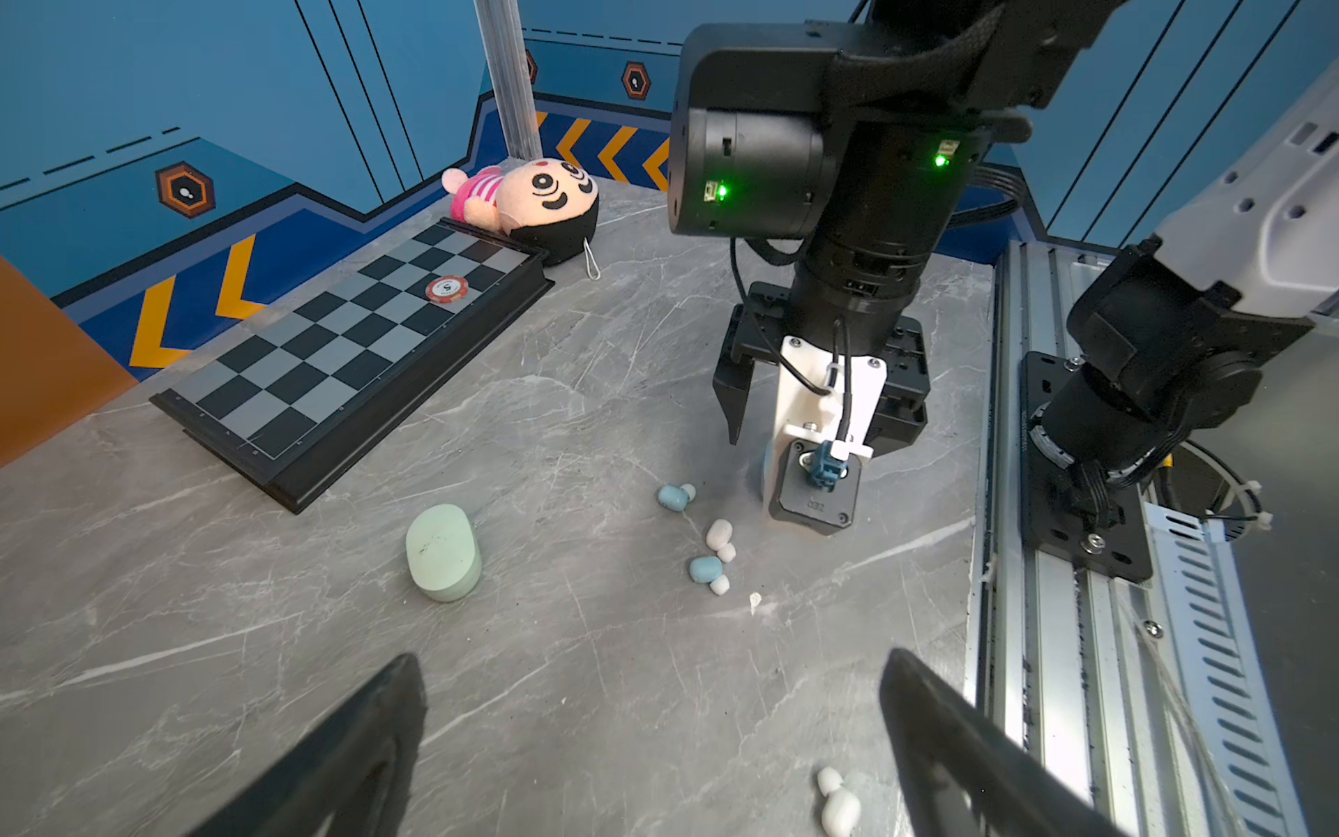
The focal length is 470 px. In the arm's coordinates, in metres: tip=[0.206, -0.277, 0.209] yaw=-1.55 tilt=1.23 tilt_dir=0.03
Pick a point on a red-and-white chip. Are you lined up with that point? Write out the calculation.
Red-and-white chip: pixel (448, 289)
Spot straight below the gripper: (656, 808)
Offset right in the image ≈ -0.195 m
Offset up in the image ≈ 0.369 m
Image right, in the arm's axes = (cos(yaw), sin(yaw)) = (cos(-1.55), sin(-1.55)) = (0.021, -1.000)
Image up, in the arm's axes = (-sin(yaw), cos(yaw)) = (1.000, 0.021)
Move = offset right · image right + offset up · image up = -0.195 · (0.021, -1.000) + 0.369 · (1.000, 0.021) = (0.365, 0.203) m
Target = tip + move = (0.206, -0.277) + (0.365, 0.203) = (0.571, -0.074) m
Distance to move = √(0.365² + 0.203²) = 0.418 m
Lined up (within 0.02 m)? 0.418 ≥ 0.02, so no
